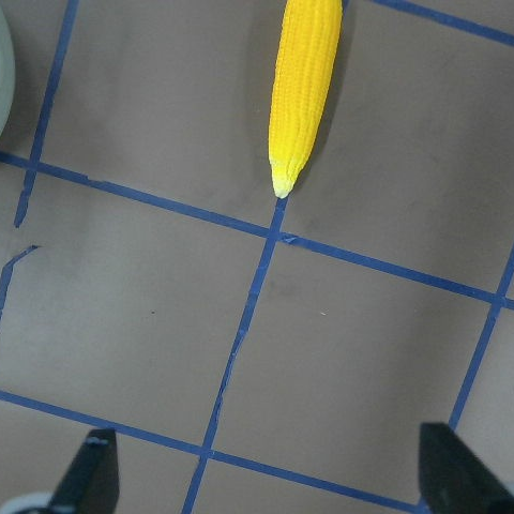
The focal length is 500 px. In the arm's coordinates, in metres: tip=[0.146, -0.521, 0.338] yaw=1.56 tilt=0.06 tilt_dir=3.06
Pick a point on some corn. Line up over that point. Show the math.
Corn: at (310, 34)
Spot straight below the gripper: (242, 300)
Error right in the image ~ 0.062 m
Error up in the image ~ 0.235 m
Image right, in the arm's axes = (cos(yaw), sin(yaw)) = (cos(1.56), sin(1.56)) = (0.011, 1.000)
Image up, in the arm's axes = (-sin(yaw), cos(yaw)) = (-1.000, 0.011)
Move = error right * image right + error up * image up = 0.062 * (0.011, 1.000) + 0.235 * (-1.000, 0.011) = (-0.234, 0.065) m
Target = tip + move = (0.146, -0.521) + (-0.234, 0.065) = (-0.088, -0.456) m
Length of the move = sqrt((-0.234)**2 + 0.065**2) = 0.243 m
Lined up before moving (within 0.02 m)? 0.243 >= 0.02, so no
